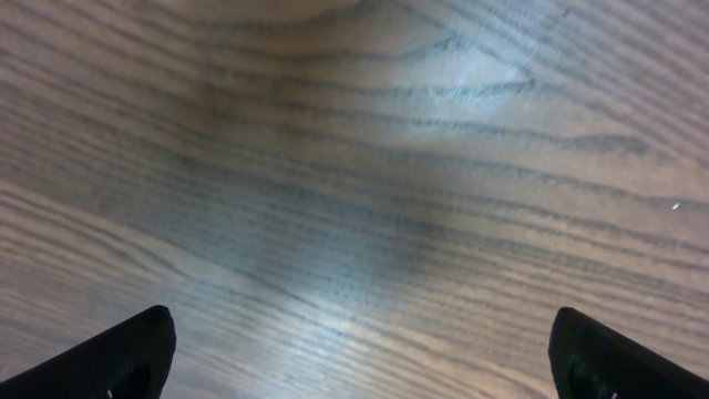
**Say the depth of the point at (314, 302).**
around 165 mm

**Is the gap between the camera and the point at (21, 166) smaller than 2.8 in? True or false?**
false

